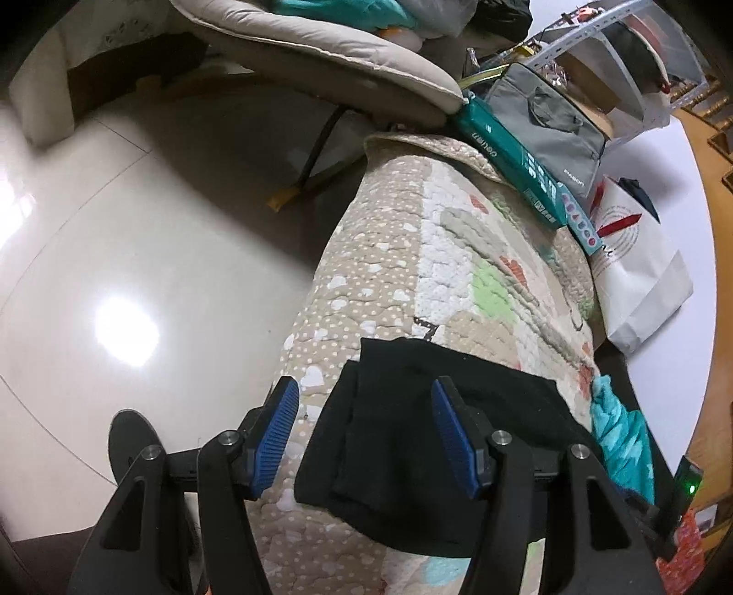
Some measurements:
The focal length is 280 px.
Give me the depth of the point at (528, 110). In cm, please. It's 52.1 centimetres away.
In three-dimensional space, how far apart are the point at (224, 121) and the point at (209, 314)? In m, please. Best guess: 0.576 metres.
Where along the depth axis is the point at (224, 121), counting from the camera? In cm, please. 60.1 centimetres or so.
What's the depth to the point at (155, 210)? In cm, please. The camera is 43.6 centimetres from the point at (155, 210).
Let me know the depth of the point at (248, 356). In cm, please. Roughly 47.2 centimetres from the viewpoint.
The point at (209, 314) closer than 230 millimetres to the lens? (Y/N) N
